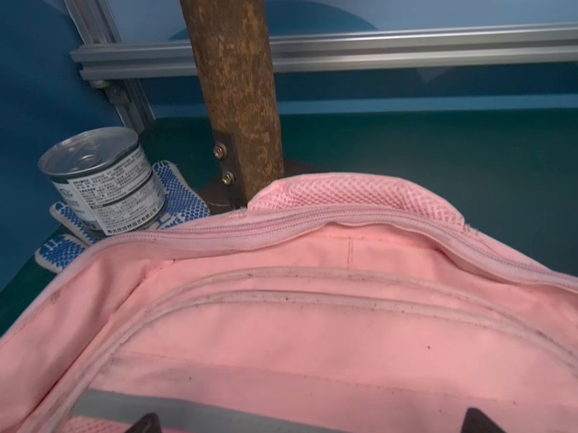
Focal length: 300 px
**sideways move needed to align with the tin can located at (101, 178)? [cm] A rough figure will do. Tell me briefly.**
Around 15cm to the left.

**Gripper pointing at the pink backpack located at (351, 325) with under 4cm of offset from its axis?**
yes

**If the hand keeps moving straight where it points, how far until the fingertips are level with the tin can located at (101, 178)? [cm] A rough figure will do. Tell me briefly.**
Still 15cm.

